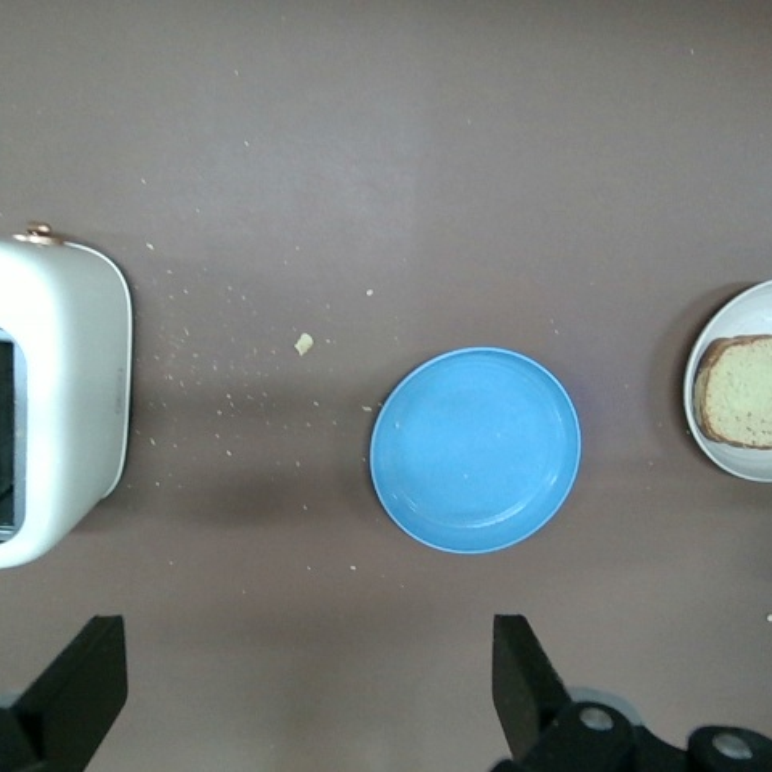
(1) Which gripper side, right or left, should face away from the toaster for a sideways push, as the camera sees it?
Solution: right
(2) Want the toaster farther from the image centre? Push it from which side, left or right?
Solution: right
